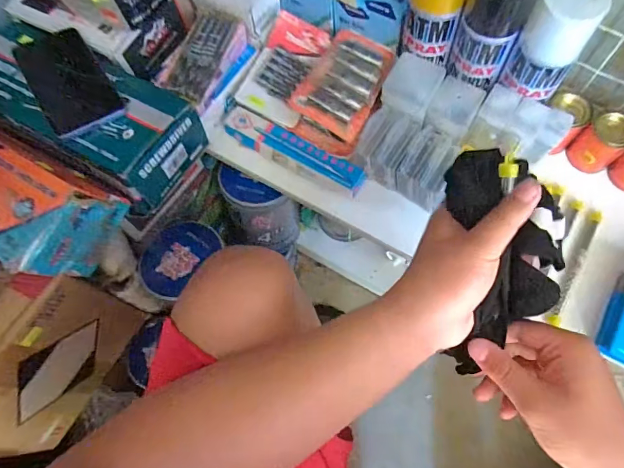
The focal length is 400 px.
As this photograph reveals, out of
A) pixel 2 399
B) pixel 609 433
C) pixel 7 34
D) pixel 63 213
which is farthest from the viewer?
pixel 7 34

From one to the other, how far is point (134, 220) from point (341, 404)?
37.9 centimetres

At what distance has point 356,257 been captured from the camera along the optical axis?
91.1 cm

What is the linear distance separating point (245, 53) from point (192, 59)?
8.4 centimetres

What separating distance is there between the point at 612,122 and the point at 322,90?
0.356 meters

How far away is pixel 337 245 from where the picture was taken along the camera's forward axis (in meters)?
0.912

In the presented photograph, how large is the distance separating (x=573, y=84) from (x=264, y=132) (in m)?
0.419

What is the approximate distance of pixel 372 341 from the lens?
0.290 m

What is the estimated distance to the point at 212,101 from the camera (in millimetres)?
547

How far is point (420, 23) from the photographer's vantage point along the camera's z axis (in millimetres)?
448

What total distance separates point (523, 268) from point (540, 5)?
263mm

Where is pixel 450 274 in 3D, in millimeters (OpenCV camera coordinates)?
(100, 29, 284)

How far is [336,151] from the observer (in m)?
0.531

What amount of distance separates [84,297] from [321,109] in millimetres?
356

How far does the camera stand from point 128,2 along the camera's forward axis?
49.4cm

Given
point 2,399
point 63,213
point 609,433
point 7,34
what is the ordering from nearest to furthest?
1. point 609,433
2. point 63,213
3. point 2,399
4. point 7,34

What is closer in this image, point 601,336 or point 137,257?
point 601,336

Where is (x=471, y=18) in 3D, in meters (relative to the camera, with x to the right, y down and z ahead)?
(0.174, -0.233, 0.423)

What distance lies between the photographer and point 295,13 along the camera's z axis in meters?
0.565

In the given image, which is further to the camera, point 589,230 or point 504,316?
point 589,230

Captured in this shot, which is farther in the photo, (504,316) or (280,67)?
(280,67)

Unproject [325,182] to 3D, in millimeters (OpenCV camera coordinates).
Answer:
(20, -68, 534)

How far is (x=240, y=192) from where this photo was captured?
592 mm
